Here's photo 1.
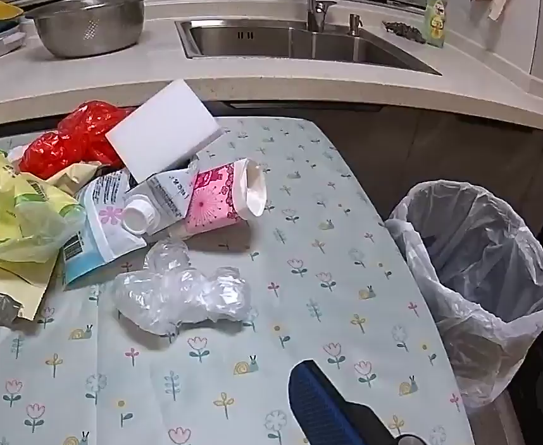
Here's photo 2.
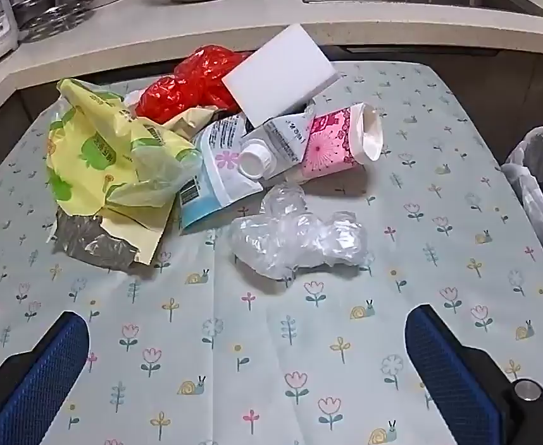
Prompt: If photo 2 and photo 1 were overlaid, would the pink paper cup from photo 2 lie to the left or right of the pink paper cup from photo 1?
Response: Right.

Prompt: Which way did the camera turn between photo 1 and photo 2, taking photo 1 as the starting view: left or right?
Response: Left.

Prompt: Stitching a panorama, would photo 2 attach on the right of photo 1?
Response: No.

